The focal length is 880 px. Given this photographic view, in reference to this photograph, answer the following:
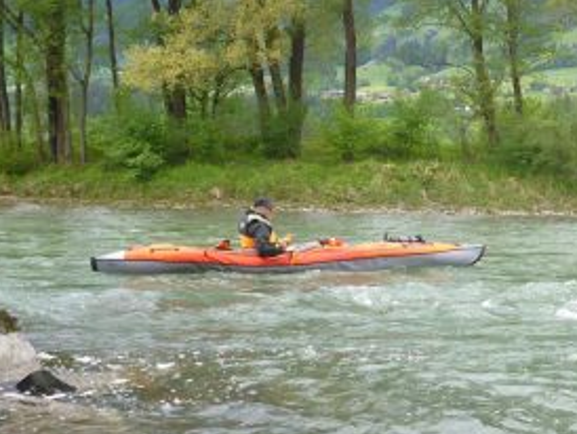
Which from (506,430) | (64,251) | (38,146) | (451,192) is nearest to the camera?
(506,430)

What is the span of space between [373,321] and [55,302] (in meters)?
4.28

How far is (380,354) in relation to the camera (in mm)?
8385

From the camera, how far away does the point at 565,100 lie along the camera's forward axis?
2720cm

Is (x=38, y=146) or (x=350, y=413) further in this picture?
(x=38, y=146)

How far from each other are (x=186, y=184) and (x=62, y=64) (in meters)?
6.03

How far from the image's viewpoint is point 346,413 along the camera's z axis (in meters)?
6.50

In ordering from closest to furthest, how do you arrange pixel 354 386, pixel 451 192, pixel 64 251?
1. pixel 354 386
2. pixel 64 251
3. pixel 451 192

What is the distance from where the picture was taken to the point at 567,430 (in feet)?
19.5

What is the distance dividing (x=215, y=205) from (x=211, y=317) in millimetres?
15255

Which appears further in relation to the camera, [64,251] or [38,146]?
[38,146]

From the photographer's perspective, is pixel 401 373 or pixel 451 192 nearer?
pixel 401 373

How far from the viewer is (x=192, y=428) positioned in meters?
6.23

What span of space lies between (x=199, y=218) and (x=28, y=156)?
966 cm

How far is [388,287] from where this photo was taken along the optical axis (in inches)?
488

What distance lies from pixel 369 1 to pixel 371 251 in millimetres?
18224

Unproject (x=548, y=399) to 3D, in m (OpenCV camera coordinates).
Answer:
(2.03, 1.43, 6.72)

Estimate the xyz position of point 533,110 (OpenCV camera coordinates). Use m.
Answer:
(7.75, -3.37, 27.18)

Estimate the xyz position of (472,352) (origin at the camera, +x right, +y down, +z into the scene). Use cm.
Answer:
(178, 131, 839)

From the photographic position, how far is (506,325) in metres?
9.65

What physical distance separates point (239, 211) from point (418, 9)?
30.2 feet

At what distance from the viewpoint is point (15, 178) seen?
95.9ft

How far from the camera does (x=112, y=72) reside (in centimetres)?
3121
